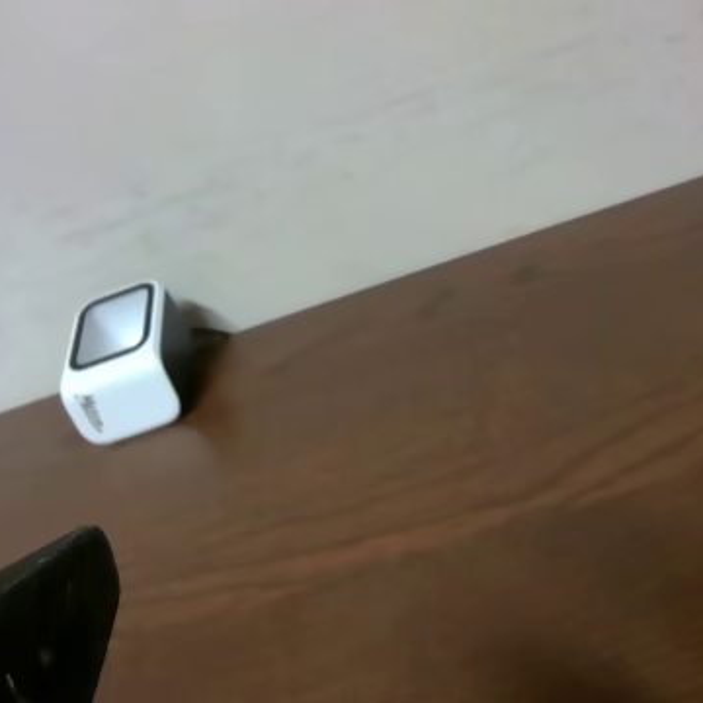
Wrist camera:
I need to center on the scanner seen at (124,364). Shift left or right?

For the scanner seen at (124,364), it's left.

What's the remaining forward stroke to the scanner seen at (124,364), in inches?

Roughly 14.1in.

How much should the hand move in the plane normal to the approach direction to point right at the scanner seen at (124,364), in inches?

Move the gripper 9.2in left and 5.5in down.

